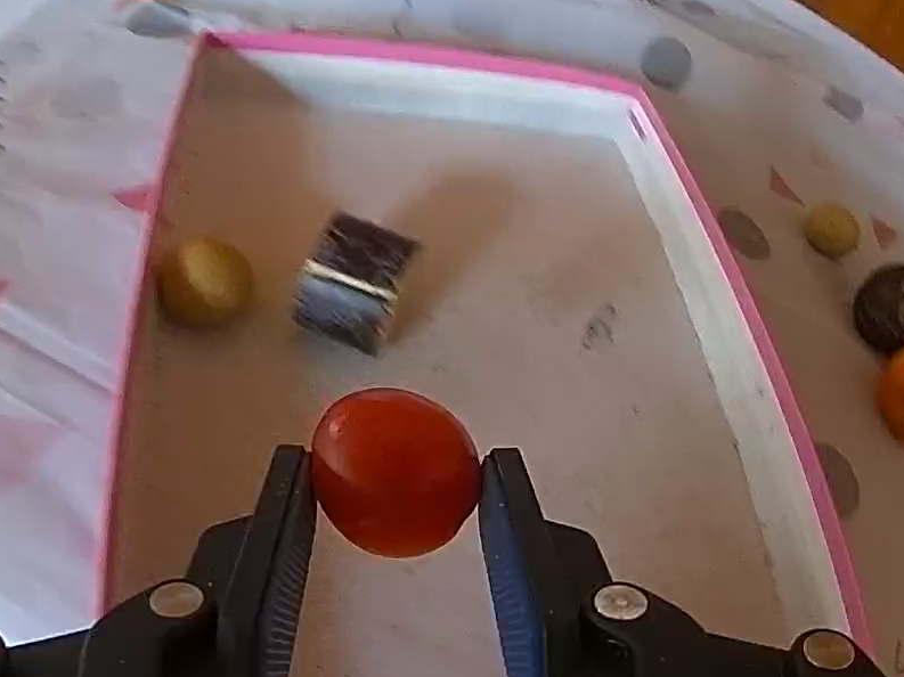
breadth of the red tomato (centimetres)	2.6
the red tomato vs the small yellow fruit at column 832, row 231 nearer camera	red tomato
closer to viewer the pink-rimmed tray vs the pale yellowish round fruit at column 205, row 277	pale yellowish round fruit
